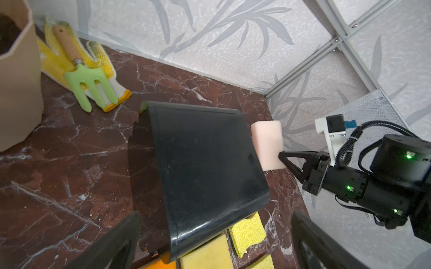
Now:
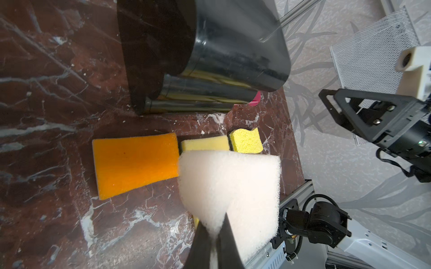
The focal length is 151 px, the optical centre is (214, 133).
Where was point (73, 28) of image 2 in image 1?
[94, 181]
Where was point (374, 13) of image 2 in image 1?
[356, 83]
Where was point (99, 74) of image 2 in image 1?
[111, 214]
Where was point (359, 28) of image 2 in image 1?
[345, 95]
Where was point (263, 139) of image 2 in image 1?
[266, 219]
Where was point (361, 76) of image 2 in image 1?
[359, 140]
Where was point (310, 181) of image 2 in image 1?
hidden
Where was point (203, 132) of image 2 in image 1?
hidden
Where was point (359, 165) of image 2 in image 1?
[382, 236]
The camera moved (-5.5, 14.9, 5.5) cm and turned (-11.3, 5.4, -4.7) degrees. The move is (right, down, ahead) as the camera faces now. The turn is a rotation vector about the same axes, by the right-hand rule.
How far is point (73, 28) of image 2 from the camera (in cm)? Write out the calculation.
Same point in image 1: (94, 181)
Lens distortion: small, but non-square pixels can throw off triangulation
Depth ≈ 21.4 cm
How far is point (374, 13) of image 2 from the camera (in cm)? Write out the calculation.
Same point in image 1: (356, 83)
Lens distortion: small, but non-square pixels can throw off triangulation
Depth ≈ 54.3 cm
